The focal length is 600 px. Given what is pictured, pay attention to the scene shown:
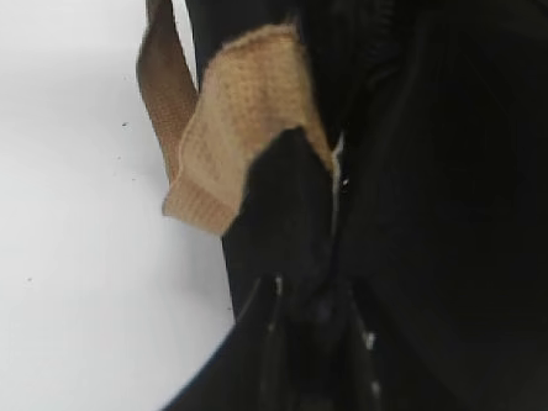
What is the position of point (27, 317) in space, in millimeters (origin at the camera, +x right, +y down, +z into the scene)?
(-132, 60, 340)

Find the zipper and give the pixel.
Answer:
(364, 58)

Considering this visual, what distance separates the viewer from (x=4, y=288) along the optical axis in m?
0.349

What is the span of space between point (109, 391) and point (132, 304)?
0.146 ft

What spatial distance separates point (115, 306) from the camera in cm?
33.6

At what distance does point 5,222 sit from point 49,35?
148mm

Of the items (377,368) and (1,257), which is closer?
(377,368)

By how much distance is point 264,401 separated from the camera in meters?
0.079

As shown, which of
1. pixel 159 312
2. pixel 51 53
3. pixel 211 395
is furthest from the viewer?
pixel 51 53

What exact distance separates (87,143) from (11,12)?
143mm

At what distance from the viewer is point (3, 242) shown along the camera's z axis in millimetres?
362

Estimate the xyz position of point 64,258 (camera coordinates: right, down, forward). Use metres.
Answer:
(-0.117, 0.029, 0.352)

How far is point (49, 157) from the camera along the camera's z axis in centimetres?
38.6

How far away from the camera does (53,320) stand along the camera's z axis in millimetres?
338

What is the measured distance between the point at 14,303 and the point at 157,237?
8.3 cm

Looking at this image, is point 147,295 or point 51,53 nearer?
point 147,295

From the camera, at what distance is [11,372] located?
1.076ft

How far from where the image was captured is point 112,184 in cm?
37.0
